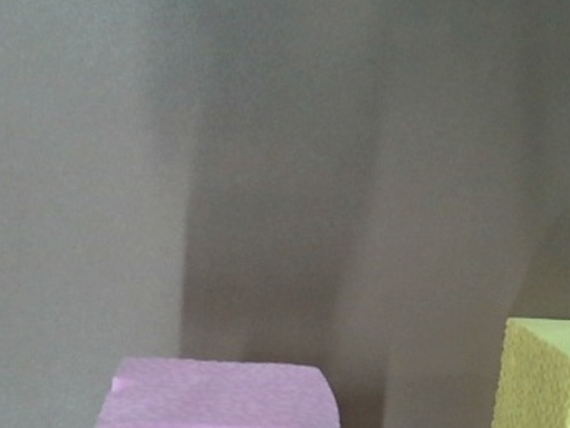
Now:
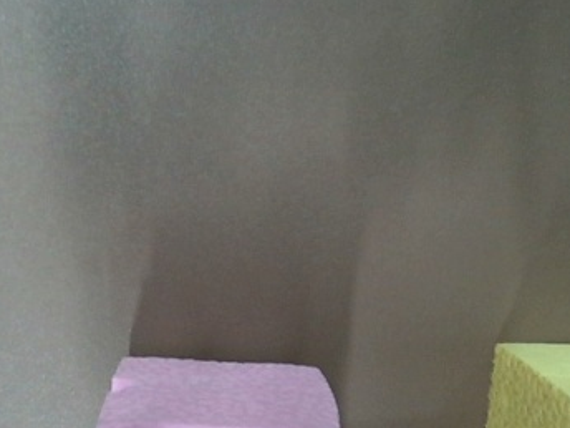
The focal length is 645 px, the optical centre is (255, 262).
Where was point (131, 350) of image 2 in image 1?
[225, 313]
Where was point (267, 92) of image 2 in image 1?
[335, 119]
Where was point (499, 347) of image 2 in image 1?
[509, 320]
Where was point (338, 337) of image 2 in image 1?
[383, 308]
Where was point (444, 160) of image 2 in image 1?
[468, 173]
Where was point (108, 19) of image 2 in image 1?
[220, 64]
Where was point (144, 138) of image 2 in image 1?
[242, 152]
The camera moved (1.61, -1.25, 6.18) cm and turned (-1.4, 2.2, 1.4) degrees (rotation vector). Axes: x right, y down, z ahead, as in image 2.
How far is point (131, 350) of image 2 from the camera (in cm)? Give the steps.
Match in image 1: (225, 313)
Lens distortion: small
With the camera's turn undone = (225, 313) rotated by (1.4, -2.2, -1.4) degrees = (201, 298)
Shift in x = 201 - 131 = 70 px
Pixels from centre = 201 - 255 = -54 px
Depth = (focal length * move right - pixels from centre * move ahead) / shift = (645 * 1.61 - (-54) * 6.18) / 70 = (1038.45 - (-333.72)) / 70 = 1372.17 / 70 = 19.6 cm
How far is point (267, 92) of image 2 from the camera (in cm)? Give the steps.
Match in image 1: (335, 119)
Lens distortion: small
With the camera's turn undone = (335, 119) rotated by (1.4, -2.2, -1.4) degrees = (307, 101)
Shift in x = 307 - 267 = 40 px
Pixels from centre = 307 - 255 = 52 px
Depth = (focal length * move right - pixels from centre * move ahead) / shift = (645 * 1.61 - 52 * 6.18) / 40 = (1038.45 - 321.36) / 40 = 717.09 / 40 = 17.9 cm
